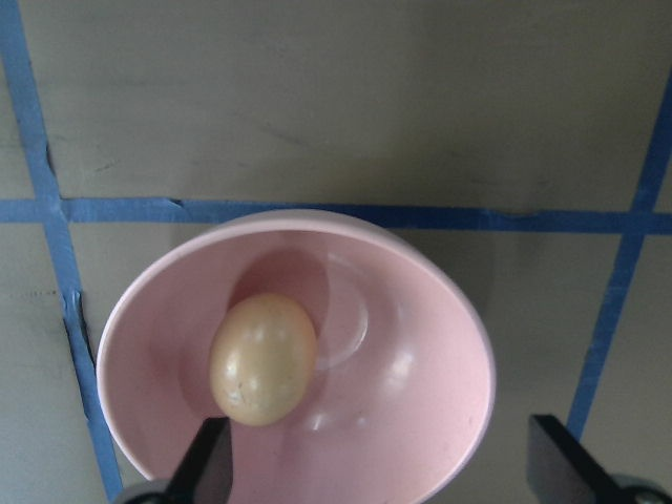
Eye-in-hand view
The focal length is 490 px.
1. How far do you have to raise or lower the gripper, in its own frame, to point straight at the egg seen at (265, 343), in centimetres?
up by 2.1
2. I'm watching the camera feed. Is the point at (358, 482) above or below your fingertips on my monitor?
below
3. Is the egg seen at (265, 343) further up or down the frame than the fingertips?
up
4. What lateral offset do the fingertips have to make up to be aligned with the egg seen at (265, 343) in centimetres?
left by 4.0
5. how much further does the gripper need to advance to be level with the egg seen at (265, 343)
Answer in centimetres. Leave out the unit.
2.7
